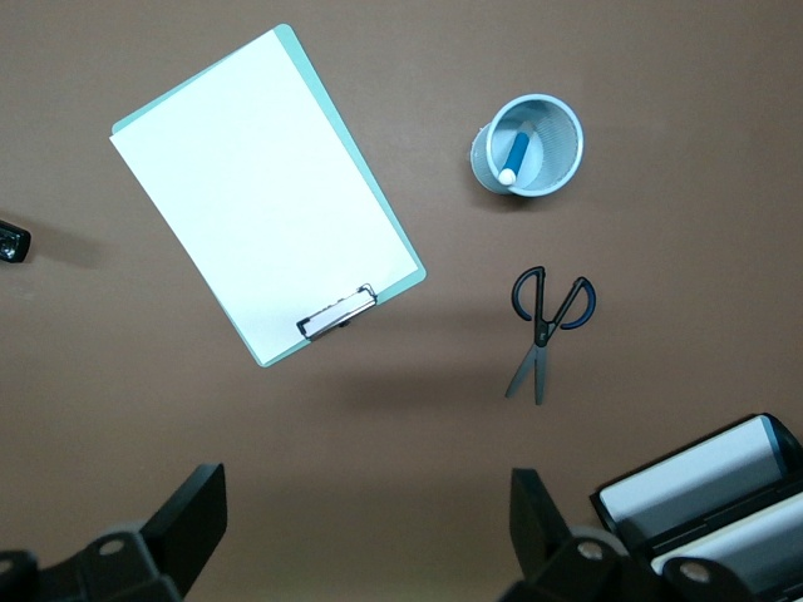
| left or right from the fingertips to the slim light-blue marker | right |
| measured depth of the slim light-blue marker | 0.423 m |
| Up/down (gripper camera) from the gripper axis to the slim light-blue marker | up |
